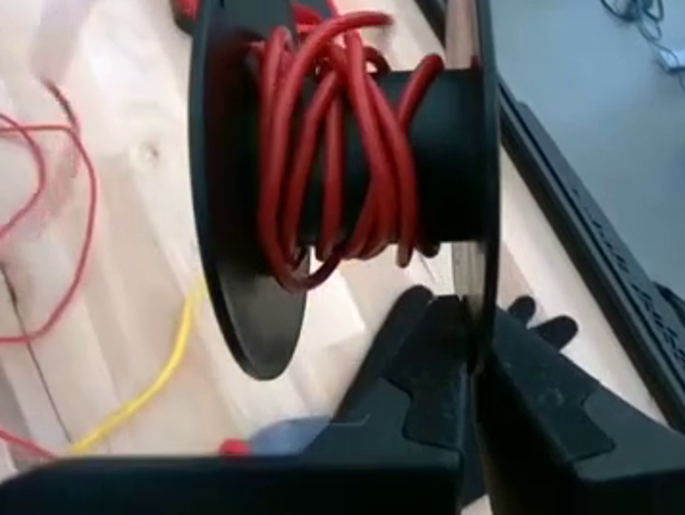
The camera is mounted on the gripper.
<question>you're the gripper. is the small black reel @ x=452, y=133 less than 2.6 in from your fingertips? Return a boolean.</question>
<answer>true</answer>
